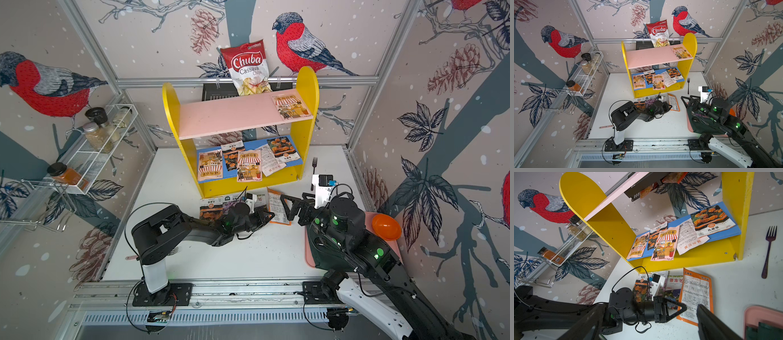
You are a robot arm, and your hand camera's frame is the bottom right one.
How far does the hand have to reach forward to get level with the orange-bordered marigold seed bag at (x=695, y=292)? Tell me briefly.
Approx. 20.6 cm.
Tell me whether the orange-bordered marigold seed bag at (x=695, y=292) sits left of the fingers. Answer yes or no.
no
